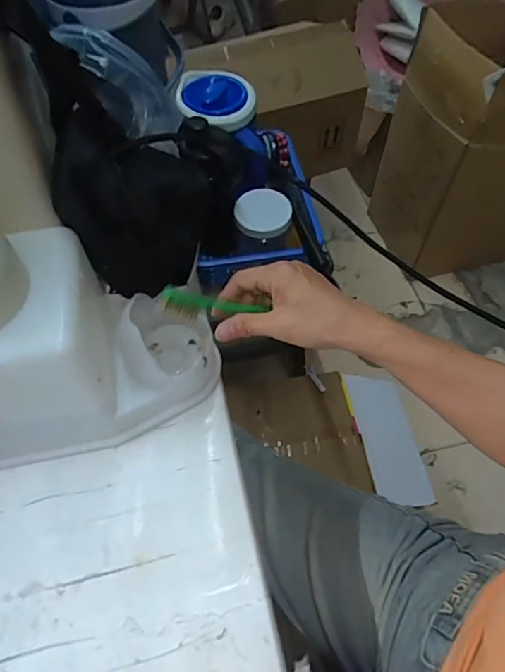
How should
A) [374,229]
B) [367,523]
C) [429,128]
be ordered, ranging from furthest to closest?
[374,229], [429,128], [367,523]

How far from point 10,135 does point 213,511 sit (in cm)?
34.3

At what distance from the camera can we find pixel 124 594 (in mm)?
378

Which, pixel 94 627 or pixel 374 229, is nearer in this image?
pixel 94 627

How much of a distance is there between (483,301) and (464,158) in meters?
0.53

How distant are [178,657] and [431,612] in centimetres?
21.2

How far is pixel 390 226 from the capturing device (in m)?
1.60

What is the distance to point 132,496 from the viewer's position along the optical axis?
0.42 meters

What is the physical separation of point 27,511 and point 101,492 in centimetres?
6.2

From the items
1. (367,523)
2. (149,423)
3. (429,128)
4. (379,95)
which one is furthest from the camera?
(379,95)

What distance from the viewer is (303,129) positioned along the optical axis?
1.22 meters

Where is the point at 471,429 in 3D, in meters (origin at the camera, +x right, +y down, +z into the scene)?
(0.172, 0.074, 0.368)

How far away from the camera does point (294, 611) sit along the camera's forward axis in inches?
21.74

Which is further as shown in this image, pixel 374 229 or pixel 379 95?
pixel 374 229

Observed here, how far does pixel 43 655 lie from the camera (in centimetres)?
35.5

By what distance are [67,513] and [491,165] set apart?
133.6cm

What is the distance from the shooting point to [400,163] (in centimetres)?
142.4

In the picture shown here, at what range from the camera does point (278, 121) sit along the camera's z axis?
1.19m

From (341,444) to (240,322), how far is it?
2.244 feet

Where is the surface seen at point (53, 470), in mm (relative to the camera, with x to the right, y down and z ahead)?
(-183, 124, 430)

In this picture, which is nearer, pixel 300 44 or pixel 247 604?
pixel 247 604

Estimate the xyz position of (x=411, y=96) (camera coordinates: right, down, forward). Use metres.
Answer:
(0.427, -0.643, 1.256)

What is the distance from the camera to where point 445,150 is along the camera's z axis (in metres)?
1.23
